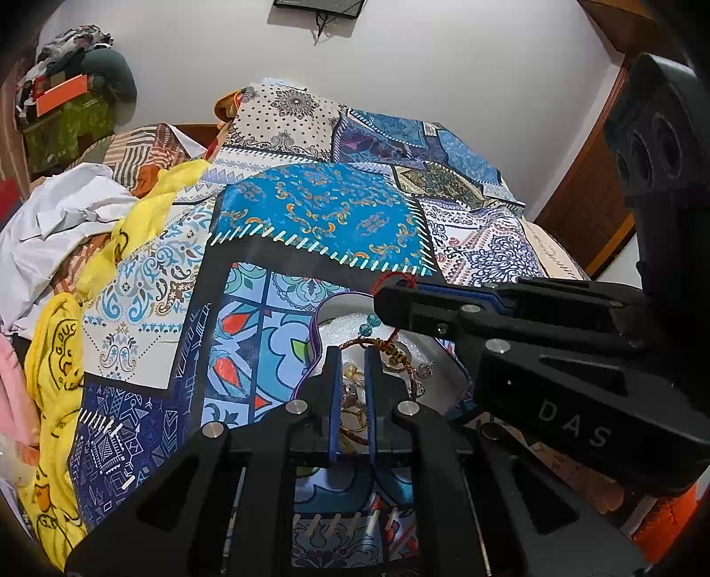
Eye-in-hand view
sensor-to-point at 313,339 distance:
14.8 cm
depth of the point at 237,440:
6.3 cm
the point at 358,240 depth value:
26.1 cm
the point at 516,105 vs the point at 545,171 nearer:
The point at 516,105
